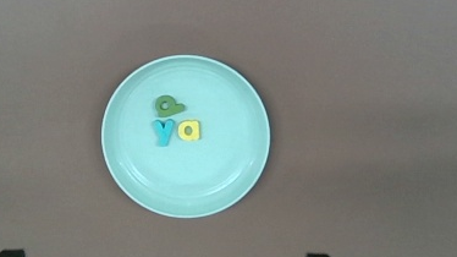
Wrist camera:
I need the width of the blue plate located at column 186, row 138. Use cm. Format: JSON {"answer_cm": 19.8}
i need the depth for the blue plate located at column 186, row 138
Use cm. Format: JSON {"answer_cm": 57.7}
